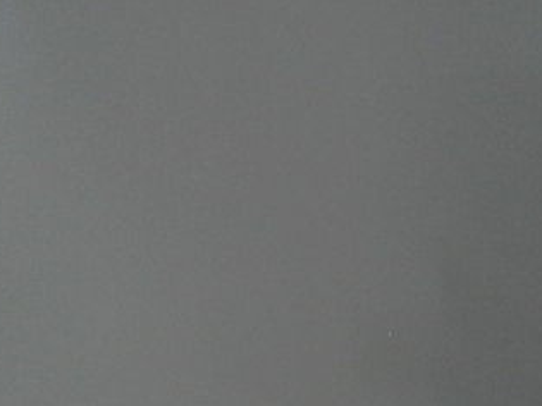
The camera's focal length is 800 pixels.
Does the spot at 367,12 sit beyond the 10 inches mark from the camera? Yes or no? yes
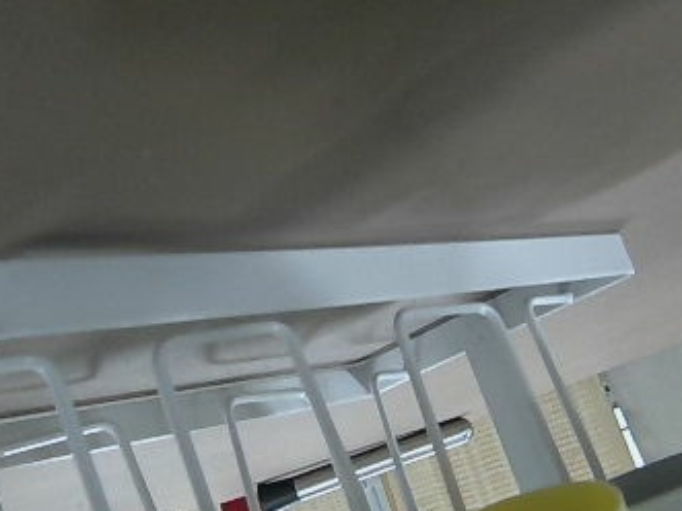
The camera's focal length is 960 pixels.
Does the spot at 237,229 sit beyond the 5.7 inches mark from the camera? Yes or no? yes
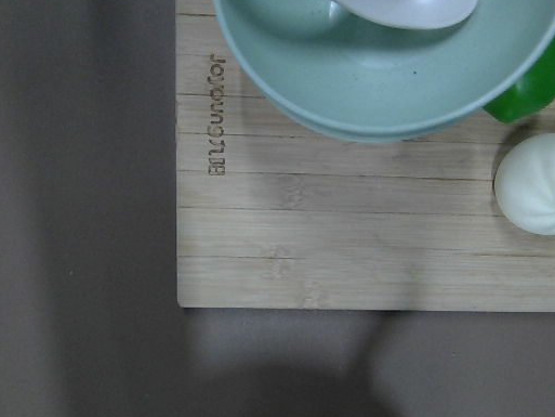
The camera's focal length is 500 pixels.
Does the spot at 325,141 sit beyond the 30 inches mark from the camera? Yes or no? no
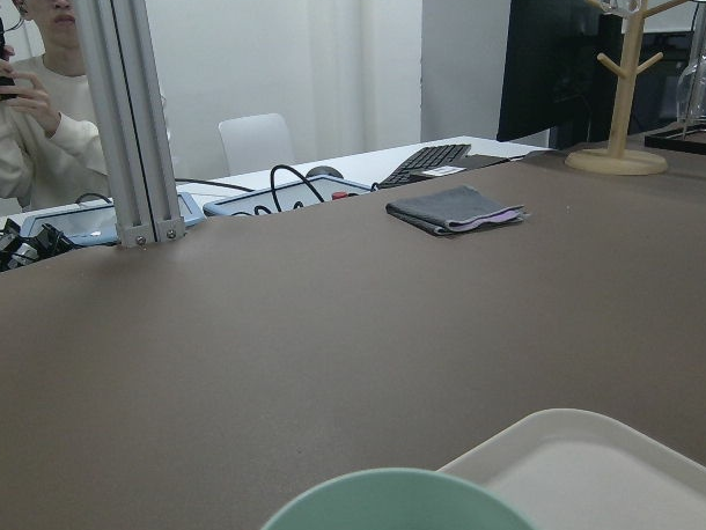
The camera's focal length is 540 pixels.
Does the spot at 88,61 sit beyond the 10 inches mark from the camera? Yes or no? yes
